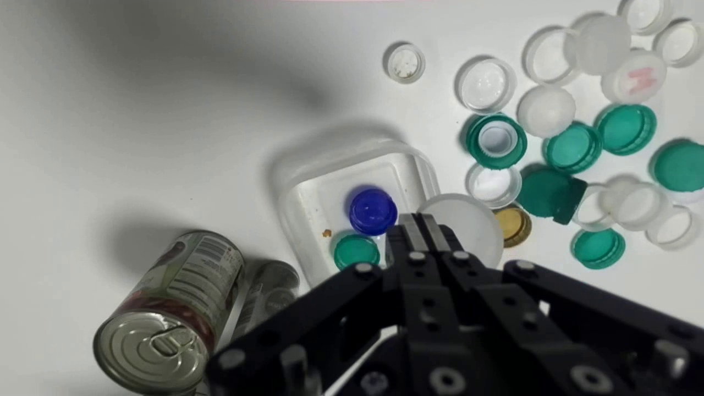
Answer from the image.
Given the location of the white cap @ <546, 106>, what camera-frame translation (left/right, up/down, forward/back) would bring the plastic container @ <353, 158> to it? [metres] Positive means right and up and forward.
[0.145, 0.037, -0.022]
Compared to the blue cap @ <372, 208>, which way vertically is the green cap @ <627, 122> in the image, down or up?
up
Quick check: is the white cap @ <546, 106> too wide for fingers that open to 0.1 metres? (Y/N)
N
